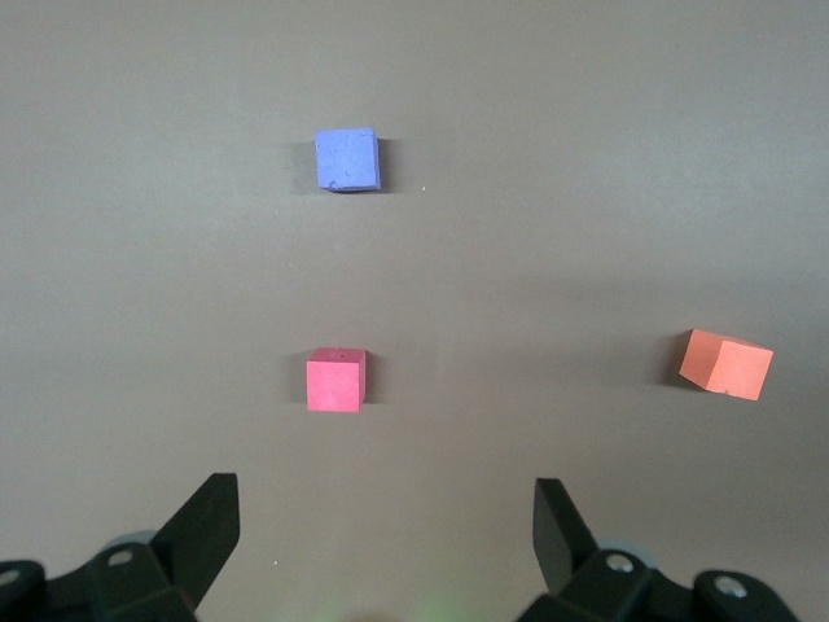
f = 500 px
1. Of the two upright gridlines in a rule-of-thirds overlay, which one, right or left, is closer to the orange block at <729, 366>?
right
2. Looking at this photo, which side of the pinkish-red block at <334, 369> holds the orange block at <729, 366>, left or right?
right
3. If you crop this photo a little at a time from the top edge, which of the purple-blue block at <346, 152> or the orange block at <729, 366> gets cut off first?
the purple-blue block
